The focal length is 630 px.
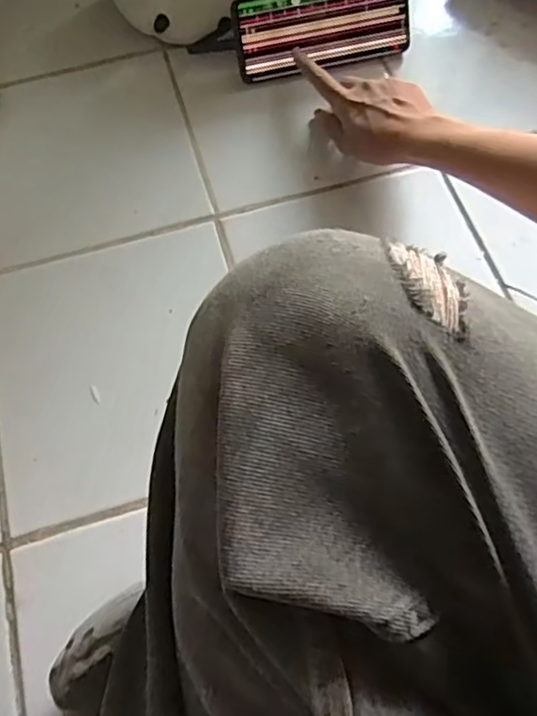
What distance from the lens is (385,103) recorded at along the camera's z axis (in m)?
0.488

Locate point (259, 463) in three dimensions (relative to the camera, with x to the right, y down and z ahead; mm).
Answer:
(-4, 35, 242)

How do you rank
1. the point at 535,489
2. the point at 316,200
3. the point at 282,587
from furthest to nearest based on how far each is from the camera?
the point at 316,200
the point at 535,489
the point at 282,587

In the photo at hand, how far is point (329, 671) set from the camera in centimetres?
24.8

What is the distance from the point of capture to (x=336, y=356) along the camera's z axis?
0.803 feet

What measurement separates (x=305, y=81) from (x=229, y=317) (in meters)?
0.380

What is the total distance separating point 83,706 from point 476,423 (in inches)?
9.22

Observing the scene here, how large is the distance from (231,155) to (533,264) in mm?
265

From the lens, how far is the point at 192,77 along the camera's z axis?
1.798 feet

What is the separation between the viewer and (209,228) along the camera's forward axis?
1.698 feet

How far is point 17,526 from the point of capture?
1.487 feet

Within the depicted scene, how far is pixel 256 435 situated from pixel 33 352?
0.967 ft

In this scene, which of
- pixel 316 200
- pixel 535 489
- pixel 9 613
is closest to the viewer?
pixel 535 489

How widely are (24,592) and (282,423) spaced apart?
11.36 inches

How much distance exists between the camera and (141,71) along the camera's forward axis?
0.550 meters

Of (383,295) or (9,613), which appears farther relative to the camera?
(9,613)

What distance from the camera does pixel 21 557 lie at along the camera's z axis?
0.449 metres

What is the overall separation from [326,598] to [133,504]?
0.809 ft

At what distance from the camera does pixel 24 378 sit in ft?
1.559

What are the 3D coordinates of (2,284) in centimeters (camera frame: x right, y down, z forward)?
(-21.2, -6.0, 48.6)

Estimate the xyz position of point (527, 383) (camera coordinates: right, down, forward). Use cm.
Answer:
(10.1, 0.7, 26.5)

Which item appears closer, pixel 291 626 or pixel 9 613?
pixel 291 626

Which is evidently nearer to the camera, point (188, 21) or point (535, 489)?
point (535, 489)
